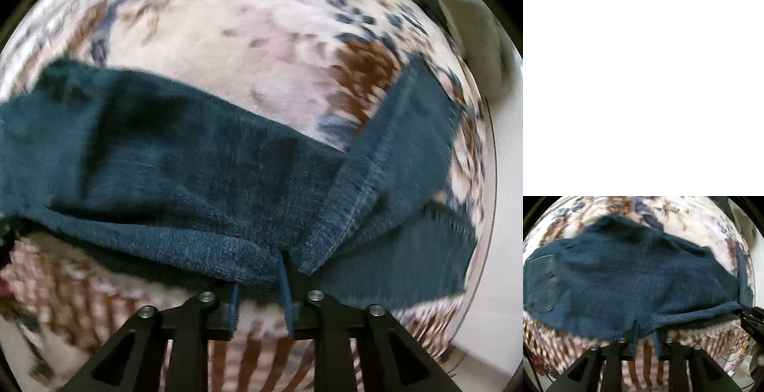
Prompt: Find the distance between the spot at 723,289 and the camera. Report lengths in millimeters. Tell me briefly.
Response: Looks like 110 millimetres.

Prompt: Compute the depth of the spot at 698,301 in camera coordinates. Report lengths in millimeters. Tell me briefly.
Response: The camera is 109 millimetres from the spot at 698,301.

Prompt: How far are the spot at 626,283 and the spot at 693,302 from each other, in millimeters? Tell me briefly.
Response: Best guess: 93 millimetres.

